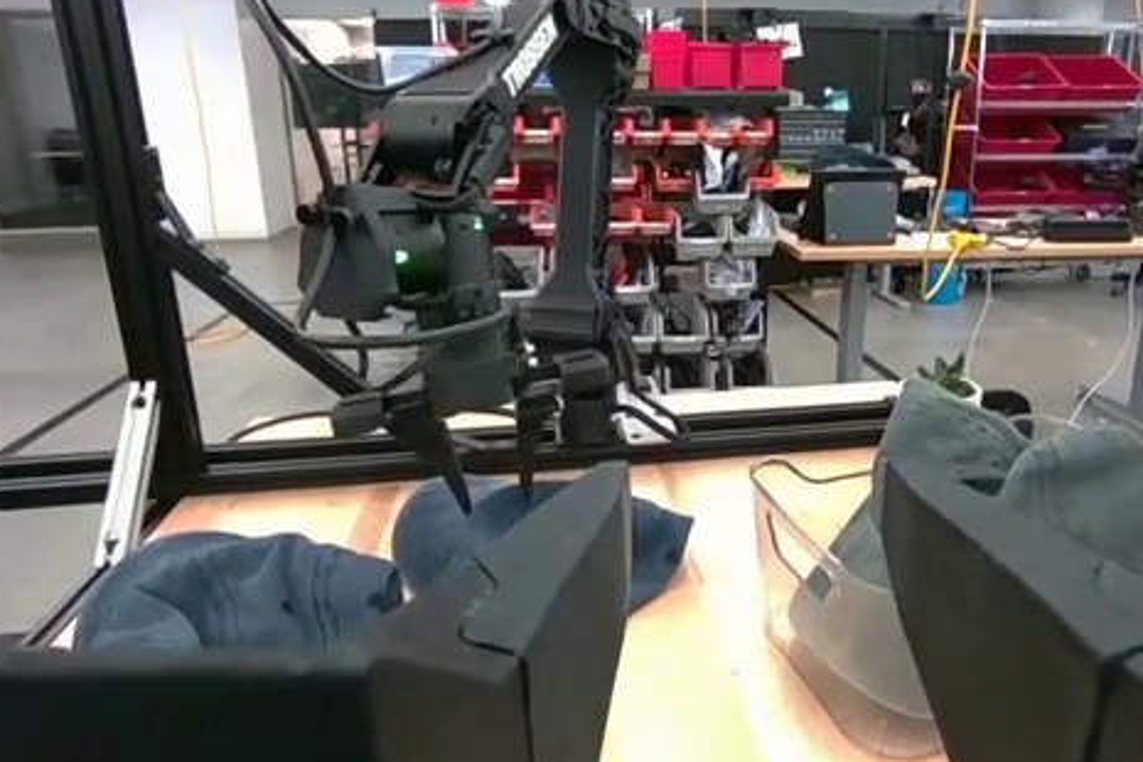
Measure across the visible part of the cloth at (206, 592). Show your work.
Actual span ≈ 19.0 cm
Opposite edges: (94, 592), (401, 592)
Apparent span = 401 - 94 = 307 px
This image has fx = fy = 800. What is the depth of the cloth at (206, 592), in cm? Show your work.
Distance = focal length · actual span / apparent span = 800 · 19.0 / 307 = 49.5 cm
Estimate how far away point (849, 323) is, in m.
2.824
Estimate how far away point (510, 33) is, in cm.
55.9
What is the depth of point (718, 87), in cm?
224.8
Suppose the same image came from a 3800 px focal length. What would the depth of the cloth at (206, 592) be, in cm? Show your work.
Distance = focal length · actual span / apparent span = 3800 · 19.0 / 307 = 235.2 cm
